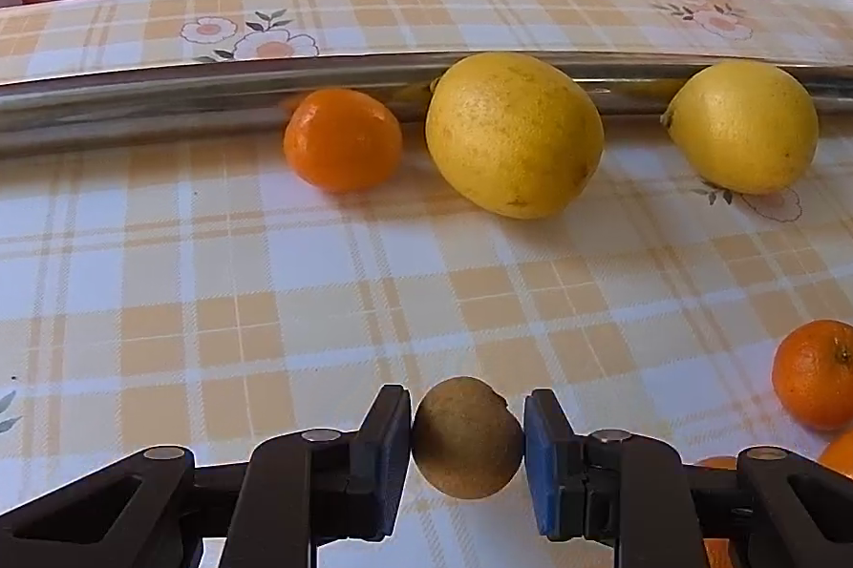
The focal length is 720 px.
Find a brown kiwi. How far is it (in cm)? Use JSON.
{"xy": [464, 433], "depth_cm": 13.2}
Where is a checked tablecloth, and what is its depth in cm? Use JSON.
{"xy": [142, 313], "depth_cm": 20.0}
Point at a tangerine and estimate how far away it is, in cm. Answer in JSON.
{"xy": [341, 139], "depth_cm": 23.3}
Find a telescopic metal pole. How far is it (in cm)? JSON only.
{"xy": [95, 115], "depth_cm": 23.4}
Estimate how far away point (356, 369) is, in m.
0.201
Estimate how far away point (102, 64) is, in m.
0.285
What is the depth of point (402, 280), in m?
0.226
